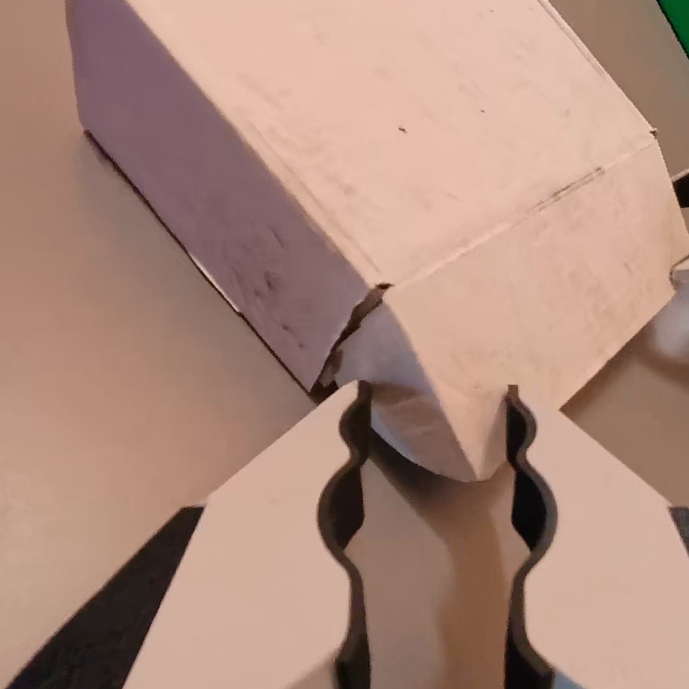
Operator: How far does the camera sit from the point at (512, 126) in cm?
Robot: The camera is 18.7 cm from the point at (512, 126).
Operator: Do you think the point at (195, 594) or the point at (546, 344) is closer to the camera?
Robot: That would be the point at (195, 594).
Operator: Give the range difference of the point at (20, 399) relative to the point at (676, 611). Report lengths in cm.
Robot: Depth difference is 8.7 cm.
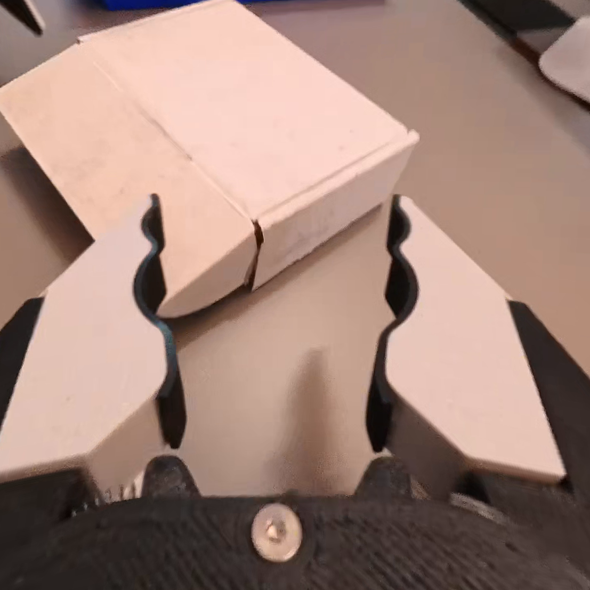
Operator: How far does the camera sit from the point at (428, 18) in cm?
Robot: The camera is 37.6 cm from the point at (428, 18).
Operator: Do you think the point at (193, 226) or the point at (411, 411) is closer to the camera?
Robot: That would be the point at (411, 411).
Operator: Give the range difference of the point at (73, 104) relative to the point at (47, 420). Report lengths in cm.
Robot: Depth difference is 12.4 cm.
